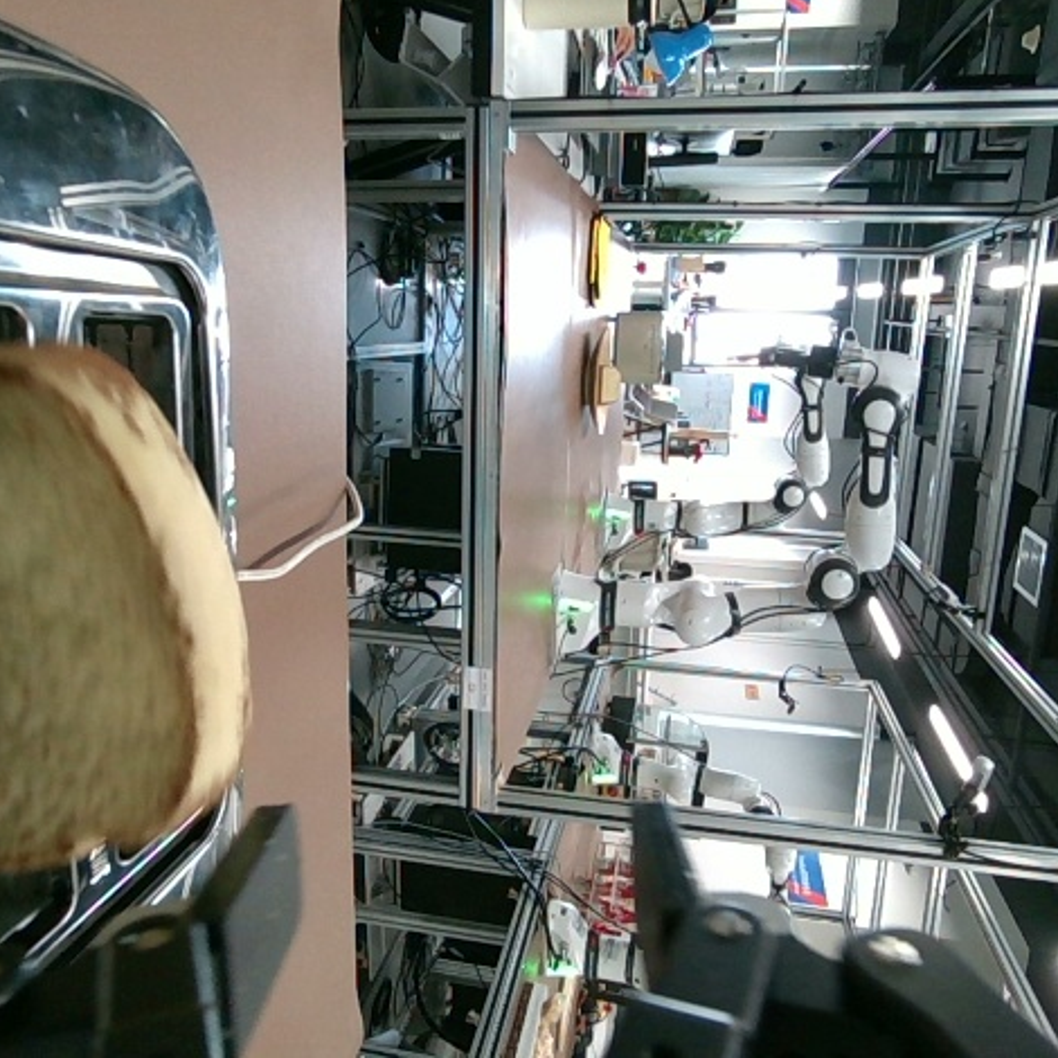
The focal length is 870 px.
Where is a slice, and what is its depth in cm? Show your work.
Position in the image: (46, 608)
Edges: (41, 342), (96, 848)
Apparent span = sqrt((96 - 41)^2 + (848 - 342)^2) = 509 px
Physical span ≈ 9.5 cm
Depth = focal length * physical span / apparent span = 870 * 9.5 / 509 = 16.2 cm
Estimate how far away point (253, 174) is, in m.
0.595
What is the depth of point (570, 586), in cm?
213.8
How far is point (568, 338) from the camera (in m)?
2.047
